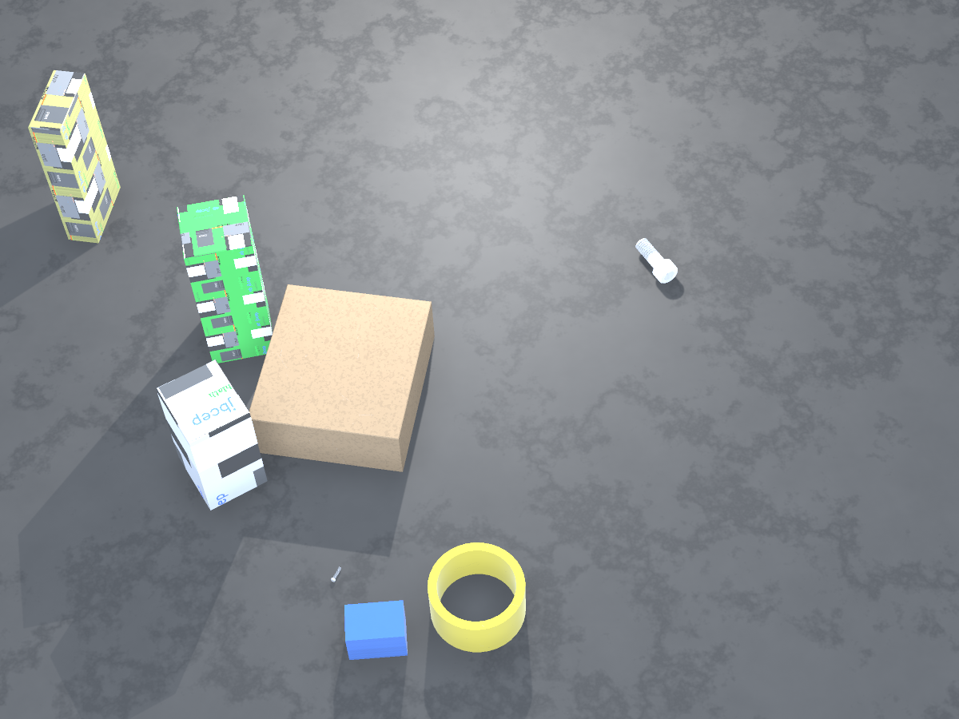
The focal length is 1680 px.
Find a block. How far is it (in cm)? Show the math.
Position in the image: (376, 629)
Edges: (345, 632), (405, 627)
Size in the image = sqrt((405 - 345)**2 + (632 - 627)**2) = 60 px
Real size ~ 5.6 cm
Depth = focal length * real size / size in the image = 1680 * 5.6 / 60 = 156.8 cm
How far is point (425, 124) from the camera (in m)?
2.01
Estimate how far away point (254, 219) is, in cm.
193.4
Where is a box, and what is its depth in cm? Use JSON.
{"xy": [212, 434], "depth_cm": 161.5}
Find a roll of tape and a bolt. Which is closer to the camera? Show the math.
Roll of tape: at (470, 565), depth ~ 164.2 cm
Bolt: at (657, 261), depth ~ 185.4 cm
Compare the depths: 164.2 < 185.4
Closer: roll of tape
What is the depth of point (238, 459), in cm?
167.0
